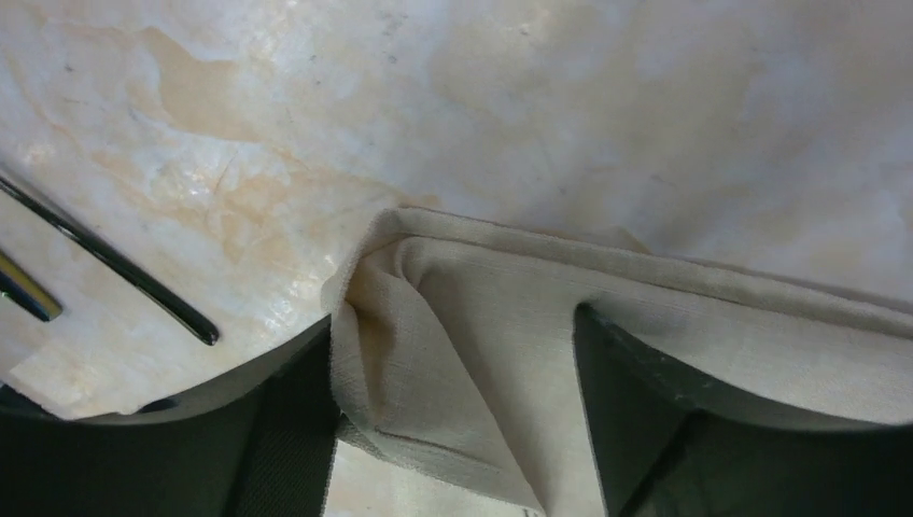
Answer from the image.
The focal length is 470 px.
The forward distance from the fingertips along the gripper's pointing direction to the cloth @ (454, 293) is 0.7cm.
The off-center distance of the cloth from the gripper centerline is 0.3cm left.
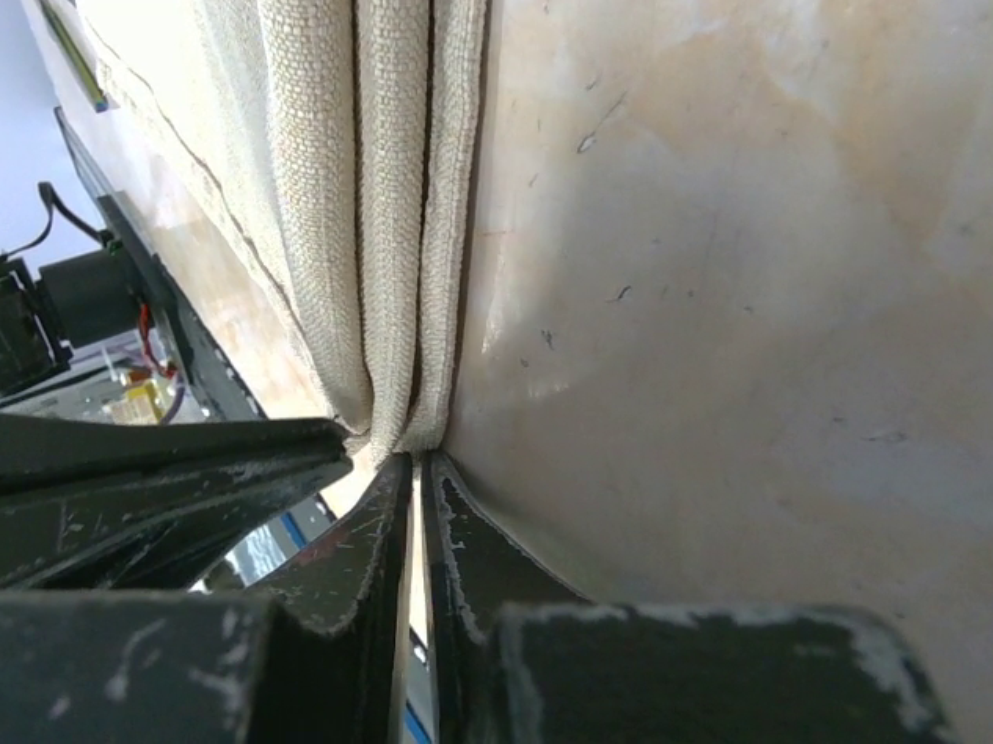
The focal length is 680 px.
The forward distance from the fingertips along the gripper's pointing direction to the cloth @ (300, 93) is 0.8cm.
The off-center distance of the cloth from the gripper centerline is 1.5cm left.
